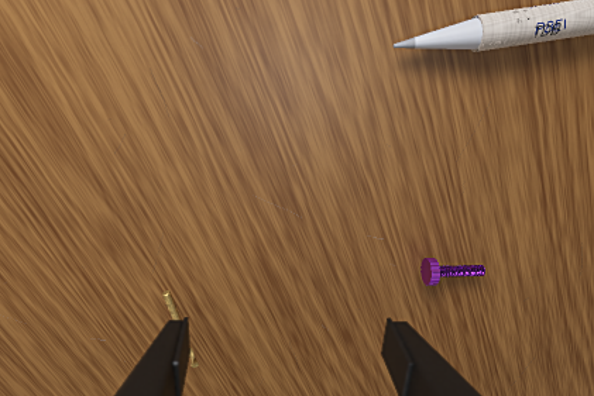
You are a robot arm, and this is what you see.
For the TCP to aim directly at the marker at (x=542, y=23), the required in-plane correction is 10.4 centimetres right and 7.4 centimetres up.
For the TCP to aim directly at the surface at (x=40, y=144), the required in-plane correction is 10.5 centimetres left and 2.4 centimetres up.
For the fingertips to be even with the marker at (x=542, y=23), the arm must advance 9.5 centimetres.
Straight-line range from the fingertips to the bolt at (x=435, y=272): 13.8 centimetres.
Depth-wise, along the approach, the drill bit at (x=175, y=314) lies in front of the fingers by 11.1 centimetres.
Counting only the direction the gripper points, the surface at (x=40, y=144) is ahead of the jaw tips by 10.9 centimetres.
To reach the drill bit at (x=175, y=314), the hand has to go left.
